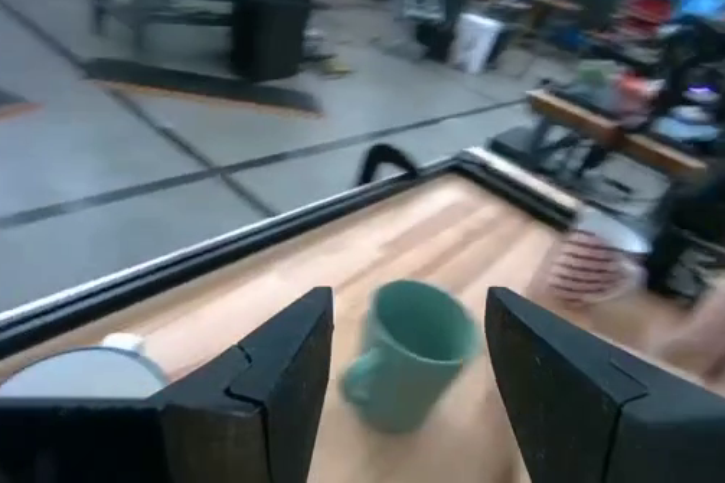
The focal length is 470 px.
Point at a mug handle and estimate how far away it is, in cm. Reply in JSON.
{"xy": [356, 381], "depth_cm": 32.2}
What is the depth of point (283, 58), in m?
3.71
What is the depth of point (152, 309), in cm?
41.5
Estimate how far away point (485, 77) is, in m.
5.82
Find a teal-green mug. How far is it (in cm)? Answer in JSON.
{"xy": [420, 329], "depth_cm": 40.5}
